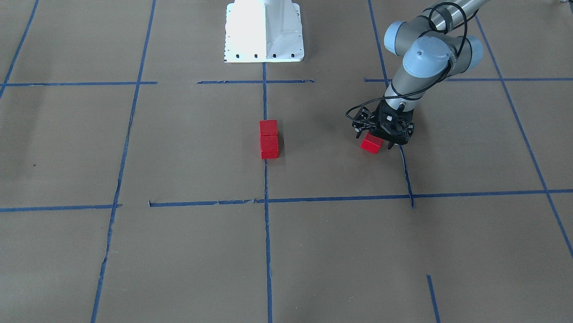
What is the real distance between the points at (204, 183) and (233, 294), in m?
0.296
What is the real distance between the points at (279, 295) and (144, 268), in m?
0.334
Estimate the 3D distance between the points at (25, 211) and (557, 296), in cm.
135.9
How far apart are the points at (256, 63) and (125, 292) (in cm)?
75.1
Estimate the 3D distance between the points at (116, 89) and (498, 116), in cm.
120.2
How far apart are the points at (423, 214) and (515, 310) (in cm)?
30.0
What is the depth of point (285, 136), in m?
0.919
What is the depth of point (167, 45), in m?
1.035
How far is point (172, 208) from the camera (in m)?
0.813
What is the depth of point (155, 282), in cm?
74.2
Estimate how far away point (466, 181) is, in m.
0.883
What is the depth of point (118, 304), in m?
0.723
